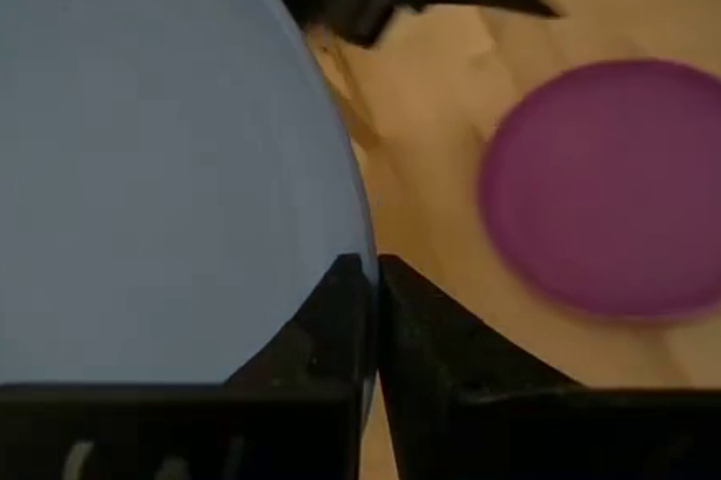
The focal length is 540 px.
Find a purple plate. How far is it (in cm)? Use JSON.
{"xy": [635, 180], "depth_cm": 39.2}
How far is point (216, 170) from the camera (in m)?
0.128
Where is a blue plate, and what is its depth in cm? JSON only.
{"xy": [78, 200], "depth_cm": 14.2}
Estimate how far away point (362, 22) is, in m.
0.271
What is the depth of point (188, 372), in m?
0.138
